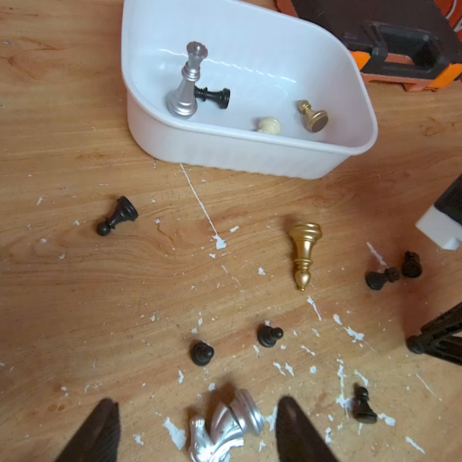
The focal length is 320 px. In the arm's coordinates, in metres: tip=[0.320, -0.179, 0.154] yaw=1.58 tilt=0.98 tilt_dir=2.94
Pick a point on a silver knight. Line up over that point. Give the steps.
Silver knight: at (223, 425)
Going straight down, the gripper lands at: (136, 411)
Error right in the image ≈ 0.055 m
Error up in the image ≈ -0.008 m
Image right, in the arm's axes = (cos(yaw), sin(yaw)) = (cos(1.58), sin(1.58)) = (-0.009, 1.000)
Image up, in the arm's axes = (-sin(yaw), cos(yaw)) = (-1.000, -0.009)
Move = error right × image right + error up × image up = 0.055 × (-0.009, 1.000) + (-0.008) × (-1.000, -0.009) = (0.008, 0.055) m
New position = tip + move = (0.320, -0.179) + (0.008, 0.055) = (0.328, -0.124) m
Distance to move = √(0.008² + 0.055²) = 0.056 m
Lined up before moving (within 0.02 m)? 0.056 ≥ 0.02, so no
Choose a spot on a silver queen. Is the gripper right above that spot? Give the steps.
Silver queen: at (191, 79)
Going straight down, the gripper lands at: (136, 411)
Error right in the image ≈ 0.022 m
Error up in the image ≈ 0.249 m
Image right, in the arm's axes = (cos(yaw), sin(yaw)) = (cos(1.58), sin(1.58)) = (-0.009, 1.000)
Image up, in the arm's axes = (-sin(yaw), cos(yaw)) = (-1.000, -0.009)
Move = error right × image right + error up × image up = 0.022 × (-0.009, 1.000) + 0.249 × (-1.000, -0.009) = (-0.249, 0.020) m
New position = tip + move = (0.320, -0.179) + (-0.249, 0.020) = (0.071, -0.159) m
Distance to move = √((-0.249)² + 0.020²) = 0.250 m
Lined up (within 0.02 m)? 0.250 ≥ 0.02, so no
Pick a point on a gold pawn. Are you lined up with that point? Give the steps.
Gold pawn: at (312, 116)
Going straight down, the gripper lands at: (136, 411)
Error right in the image ≈ 0.171 m
Error up in the image ≈ 0.273 m
Image right, in the arm's axes = (cos(yaw), sin(yaw)) = (cos(1.58), sin(1.58)) = (-0.009, 1.000)
Image up, in the arm's axes = (-sin(yaw), cos(yaw)) = (-1.000, -0.009)
Move = error right × image right + error up × image up = 0.171 × (-0.009, 1.000) + 0.273 × (-1.000, -0.009) = (-0.275, 0.169) m
New position = tip + move = (0.320, -0.179) + (-0.275, 0.169) = (0.045, -0.010) m
Distance to move = √((-0.275)² + 0.169²) = 0.323 m
Lined up (within 0.02 m)? 0.323 ≥ 0.02, so no
